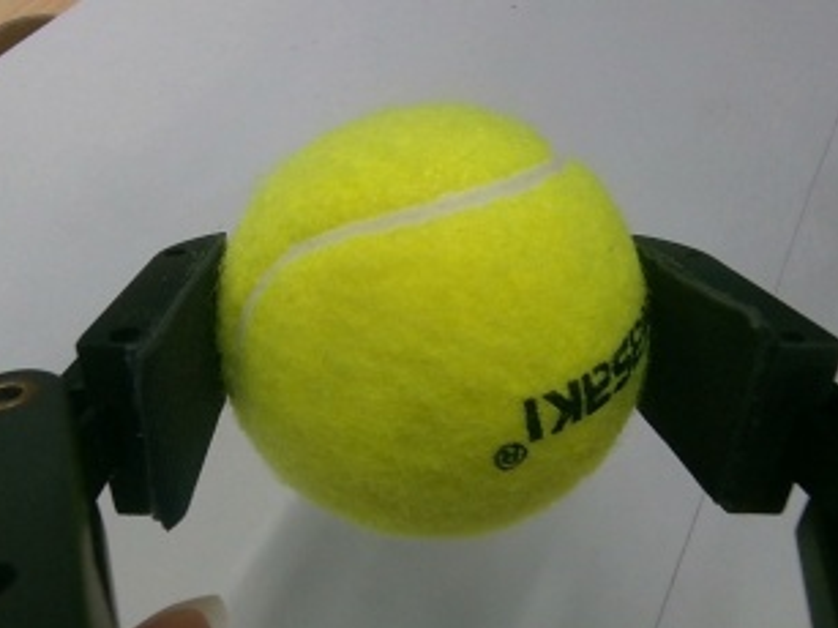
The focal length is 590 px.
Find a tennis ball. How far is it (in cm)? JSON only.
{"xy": [432, 331], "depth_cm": 7.8}
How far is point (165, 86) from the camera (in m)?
0.232
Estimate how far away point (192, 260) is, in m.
0.099
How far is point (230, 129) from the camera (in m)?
0.225
